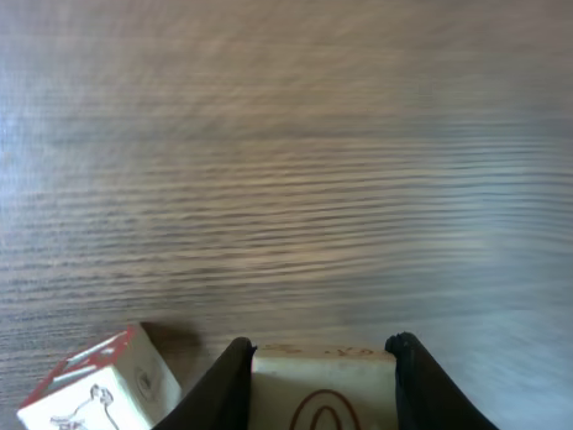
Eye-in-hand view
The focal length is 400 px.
From the viewpoint of this photo, pixel (x=169, y=248) is 14.4 centimetres away.
The depth at pixel (x=84, y=190) is 13.9 centimetres.
The estimated distance from pixel (x=84, y=190) to pixel (x=221, y=376) is 9.2 centimetres.
Checking pixel (x=221, y=376) against pixel (x=79, y=326), the one with less depth is pixel (x=221, y=376).
A string stretched from pixel (x=169, y=248) to pixel (x=79, y=326) would measure 4.1 centimetres.
